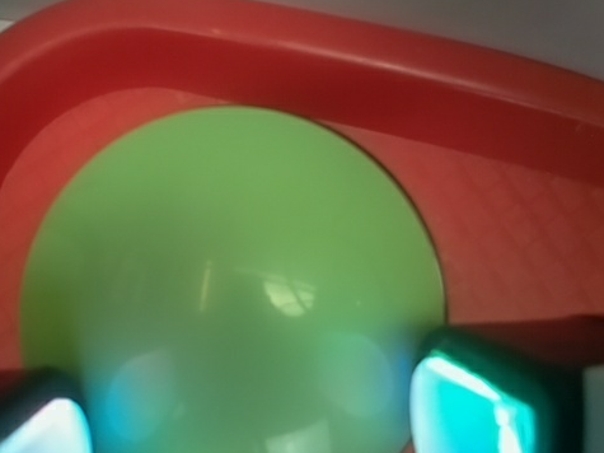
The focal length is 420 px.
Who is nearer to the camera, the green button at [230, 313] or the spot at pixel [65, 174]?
green button at [230, 313]
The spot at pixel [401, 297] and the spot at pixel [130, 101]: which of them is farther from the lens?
spot at pixel [130, 101]
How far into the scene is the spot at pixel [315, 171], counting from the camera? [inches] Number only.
3
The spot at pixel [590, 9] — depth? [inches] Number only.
3
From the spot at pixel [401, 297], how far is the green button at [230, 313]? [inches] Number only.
1
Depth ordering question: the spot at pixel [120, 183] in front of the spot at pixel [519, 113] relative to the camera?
Yes.
